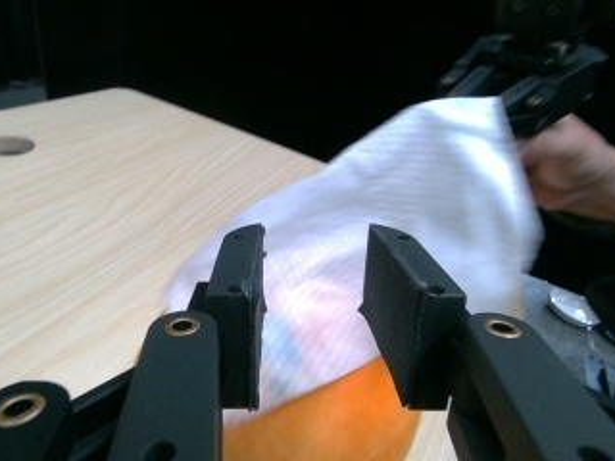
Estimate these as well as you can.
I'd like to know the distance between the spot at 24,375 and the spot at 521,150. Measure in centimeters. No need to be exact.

30

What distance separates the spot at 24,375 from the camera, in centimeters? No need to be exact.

22

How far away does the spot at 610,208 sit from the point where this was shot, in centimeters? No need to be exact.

31

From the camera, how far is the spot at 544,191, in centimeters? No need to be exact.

30

